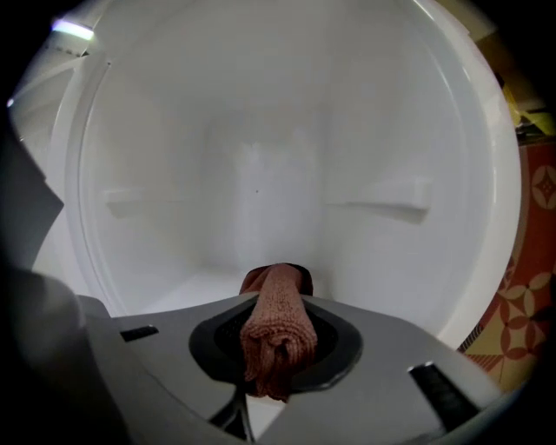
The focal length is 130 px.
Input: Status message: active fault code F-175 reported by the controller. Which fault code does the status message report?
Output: The status message reports fault code F-175.
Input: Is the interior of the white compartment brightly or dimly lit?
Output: Brightly
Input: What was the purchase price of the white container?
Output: The photo cannot show that.
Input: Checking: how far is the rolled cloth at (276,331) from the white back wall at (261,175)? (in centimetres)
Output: About 17.8 centimetres.
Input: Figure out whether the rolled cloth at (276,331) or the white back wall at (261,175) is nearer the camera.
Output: The rolled cloth.
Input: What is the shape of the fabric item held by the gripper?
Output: The fabric item is bunched into a narrow, elongated shape.
